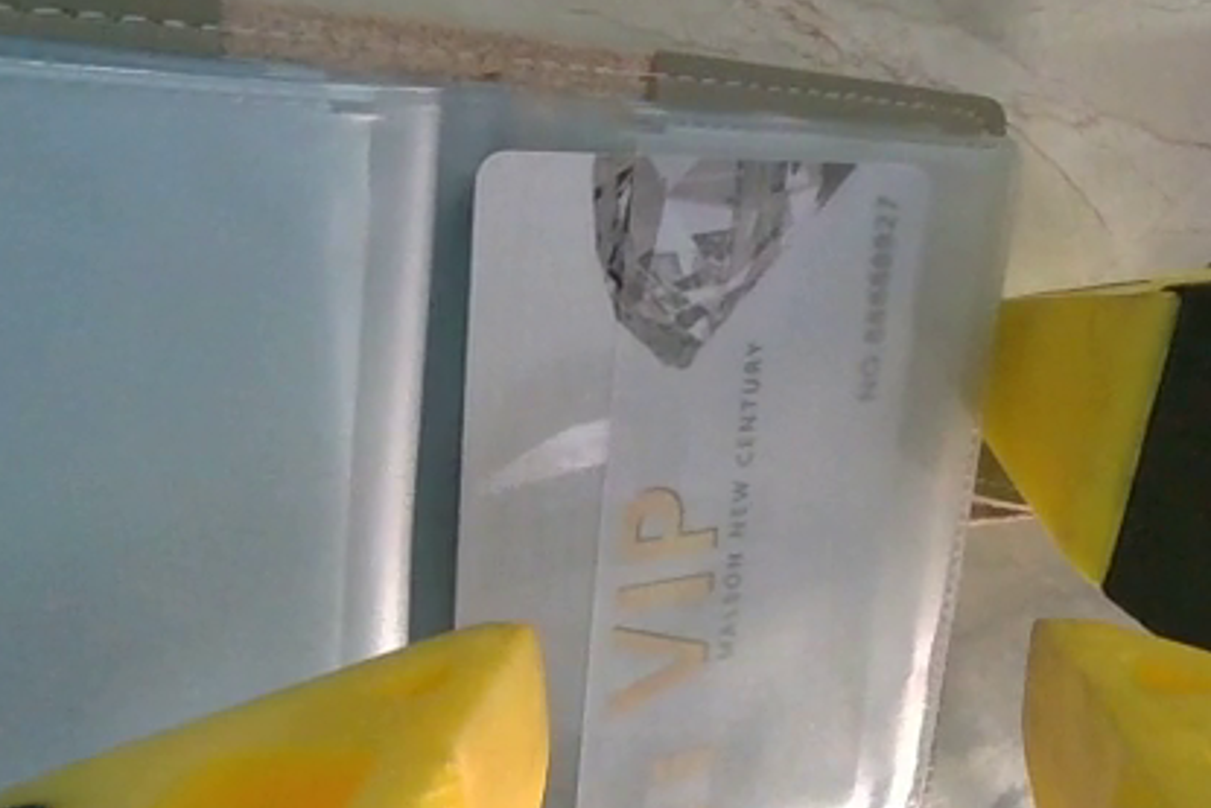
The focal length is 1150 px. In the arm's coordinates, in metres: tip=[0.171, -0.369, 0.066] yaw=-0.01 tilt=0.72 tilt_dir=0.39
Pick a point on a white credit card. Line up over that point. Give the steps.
White credit card: at (690, 331)
Going straight down, the gripper lands at: (568, 534)
Gap right in the picture ≈ 0.015 m
Gap up in the picture ≈ 0.020 m
Picture right, in the arm's axes = (cos(yaw), sin(yaw)) = (cos(-0.01), sin(-0.01)) = (1.000, -0.010)
Picture up, in the arm's axes = (-sin(yaw), cos(yaw)) = (0.010, 1.000)
Move = gap right · picture right + gap up · picture up = 0.015 · (1.000, -0.010) + 0.020 · (0.010, 1.000) = (0.015, 0.020) m
Target = tip + move = (0.171, -0.369) + (0.015, 0.020) = (0.186, -0.349) m
Distance to move = √(0.015² + 0.020²) = 0.025 m
Lined up already (within 0.02 m)? 0.025 ≥ 0.02, so no
